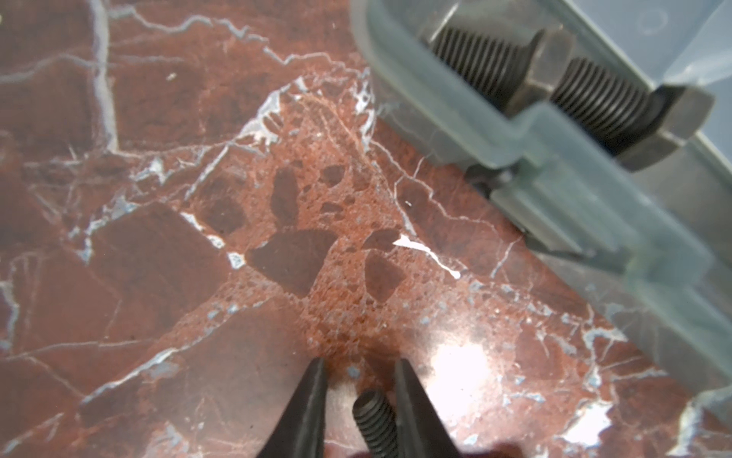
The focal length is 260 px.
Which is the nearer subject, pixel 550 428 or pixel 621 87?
pixel 621 87

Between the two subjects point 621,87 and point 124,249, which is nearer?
point 621,87

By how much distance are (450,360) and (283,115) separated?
104 mm

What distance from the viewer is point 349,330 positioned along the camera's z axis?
0.097 metres

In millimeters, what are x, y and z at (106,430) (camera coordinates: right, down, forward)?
(-102, 74, 101)

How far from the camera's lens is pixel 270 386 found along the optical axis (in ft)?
0.325

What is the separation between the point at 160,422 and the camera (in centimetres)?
10.0

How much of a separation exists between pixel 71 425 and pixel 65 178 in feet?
0.294

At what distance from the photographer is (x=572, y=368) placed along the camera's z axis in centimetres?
9.9

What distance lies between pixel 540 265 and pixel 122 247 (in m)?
0.153

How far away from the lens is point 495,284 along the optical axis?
0.095 metres

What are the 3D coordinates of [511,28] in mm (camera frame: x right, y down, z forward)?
(49, -62, 85)

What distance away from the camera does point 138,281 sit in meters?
0.095

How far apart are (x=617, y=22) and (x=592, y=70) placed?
2.1cm

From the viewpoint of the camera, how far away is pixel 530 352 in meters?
0.098

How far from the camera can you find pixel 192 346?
0.319ft
